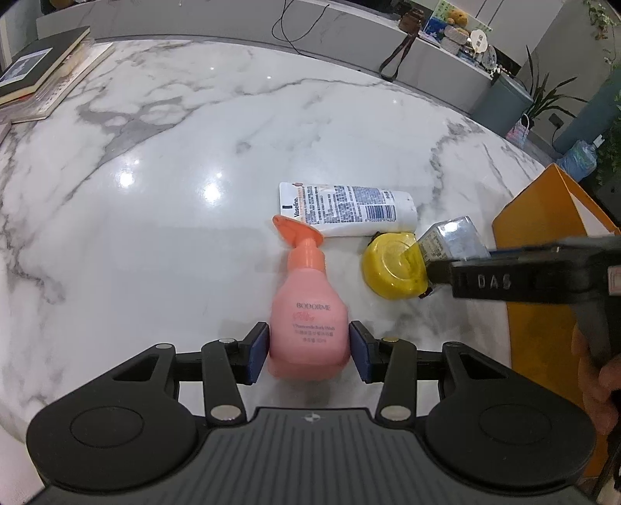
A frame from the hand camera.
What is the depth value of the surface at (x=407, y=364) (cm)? about 8.6 cm
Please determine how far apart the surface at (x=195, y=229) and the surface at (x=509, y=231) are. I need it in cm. about 32.3 cm
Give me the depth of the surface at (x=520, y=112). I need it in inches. about 46.6 in
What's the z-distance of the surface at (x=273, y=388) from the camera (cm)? about 17.1 cm
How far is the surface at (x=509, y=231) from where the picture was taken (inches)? about 10.9 in
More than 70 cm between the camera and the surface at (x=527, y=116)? yes
